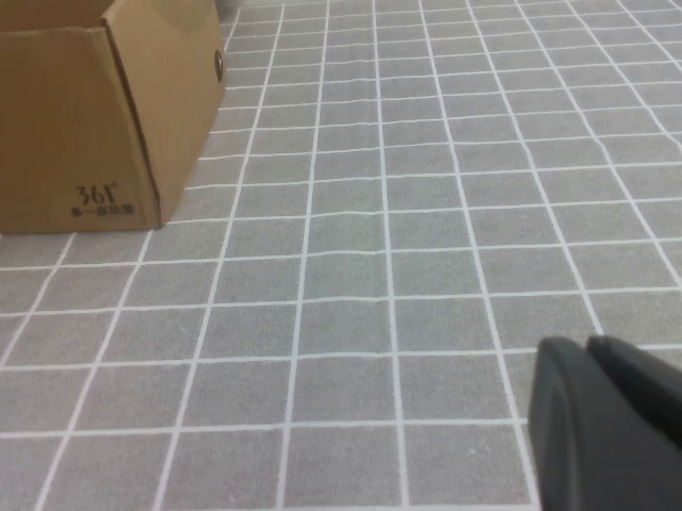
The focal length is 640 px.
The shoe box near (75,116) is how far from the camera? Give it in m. Approx. 0.35 m
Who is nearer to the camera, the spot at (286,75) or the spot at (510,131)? The spot at (510,131)
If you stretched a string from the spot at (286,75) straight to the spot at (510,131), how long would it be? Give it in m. Approx. 0.21 m
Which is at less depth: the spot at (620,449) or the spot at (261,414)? The spot at (620,449)
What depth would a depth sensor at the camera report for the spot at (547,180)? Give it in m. Approx. 0.41 m
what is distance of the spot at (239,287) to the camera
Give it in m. Approx. 0.35 m
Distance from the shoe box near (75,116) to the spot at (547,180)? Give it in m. Approx. 0.28 m
